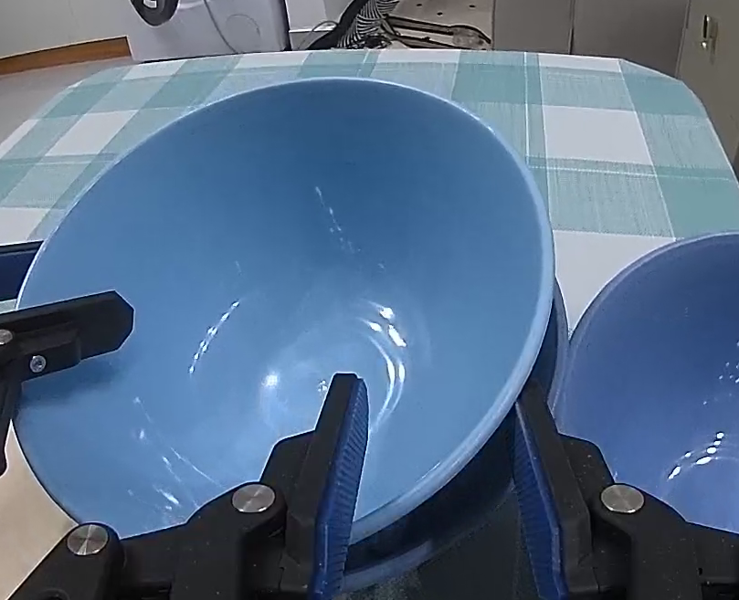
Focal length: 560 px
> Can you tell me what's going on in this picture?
Black gripper jaws with blue ridged pads hold the rim of a tilted blue bowl above a table with a checked cloth, with another bowl to the right.
> distance the spot at pixel (597, 322) and the large light-blue bowl located at (280, 282)
Roughly is fine.
Straight line: 12 cm.
> Depth ordering question: the large light-blue bowl located at (280, 282) in front of the spot at pixel (423, 34) relative to the camera? Write 1 for yes and 0 for no.
1
> The spot at pixel (700, 486) is how far from the camera? Roughly is fine.
About 18 cm from the camera.
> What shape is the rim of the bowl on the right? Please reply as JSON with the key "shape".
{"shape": "round"}
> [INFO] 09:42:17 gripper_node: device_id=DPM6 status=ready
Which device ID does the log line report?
The log line reports the device ID DPM6.
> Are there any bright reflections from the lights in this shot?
Yes, small bright glints show on the shiny insides of the bowls.
